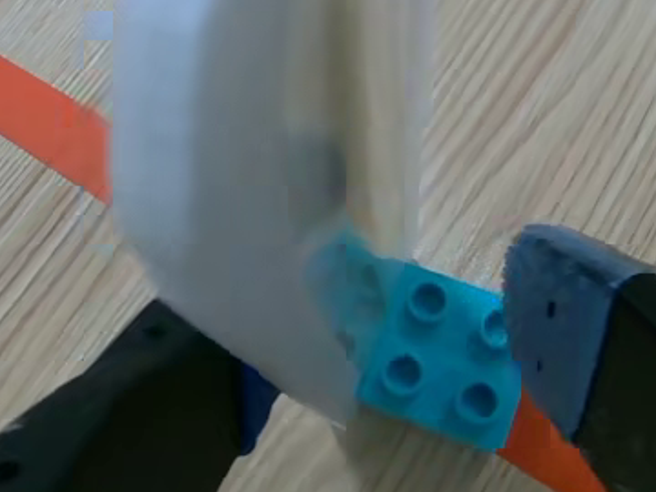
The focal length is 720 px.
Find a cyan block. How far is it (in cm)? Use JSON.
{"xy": [425, 338], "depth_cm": 15.1}
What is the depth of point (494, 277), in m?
0.177
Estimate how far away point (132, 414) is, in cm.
8.9
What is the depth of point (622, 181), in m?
0.181
